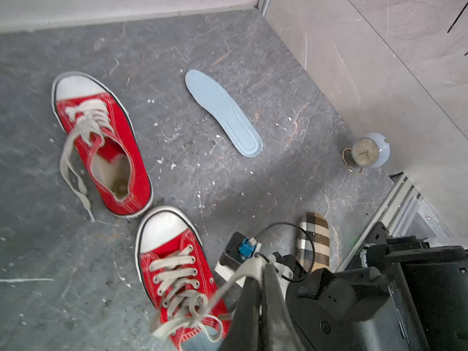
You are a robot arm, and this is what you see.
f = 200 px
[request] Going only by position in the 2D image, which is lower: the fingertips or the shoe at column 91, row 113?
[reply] the fingertips
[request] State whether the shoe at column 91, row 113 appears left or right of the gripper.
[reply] left
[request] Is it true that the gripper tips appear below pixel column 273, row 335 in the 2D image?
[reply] no
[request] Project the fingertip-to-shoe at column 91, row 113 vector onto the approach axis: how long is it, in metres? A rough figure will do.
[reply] 0.24
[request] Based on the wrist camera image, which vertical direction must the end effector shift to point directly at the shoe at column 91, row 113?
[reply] up
